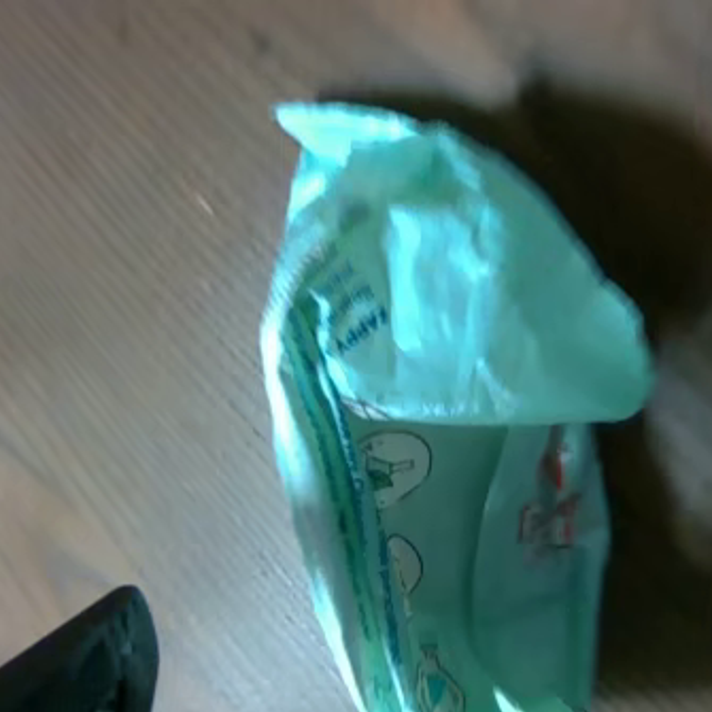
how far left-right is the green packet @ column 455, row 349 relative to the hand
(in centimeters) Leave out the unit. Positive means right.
+0.5
